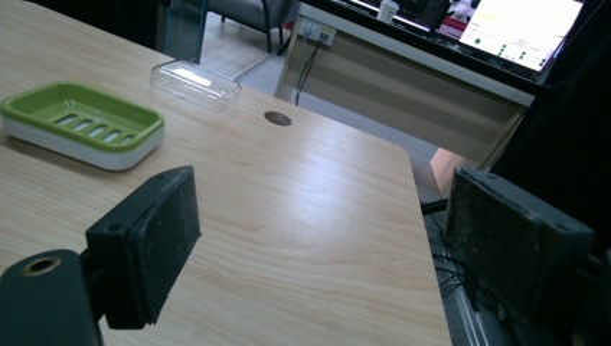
What's the camera's distance to the soap dish seen at x=79, y=123? -> That's 13.6 inches.
depth check: the spot at pixel x=335, y=62 vs the spot at pixel x=434, y=281, which is farther -> That would be the spot at pixel x=335, y=62.
Estimate, in the real 3D scene, the distance from the spot at pixel x=202, y=274 to the soap dish seen at x=79, y=123. -> I get 9.3 inches.
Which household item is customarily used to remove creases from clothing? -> A clothes iron.
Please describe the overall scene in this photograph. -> The photograph shows a light wood-grain table upon which a green and white slotted dish and a clear, transparent container rest, with the dark jaws of a gripper visible in the foreground. In the background, there are a chair, another desk with lit screens, and some cables.
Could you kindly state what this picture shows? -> The picture shows a gripper's two dark jaws above a wooden-looking table holding a green and white dish and a clear container, in what appears to be an office setting.
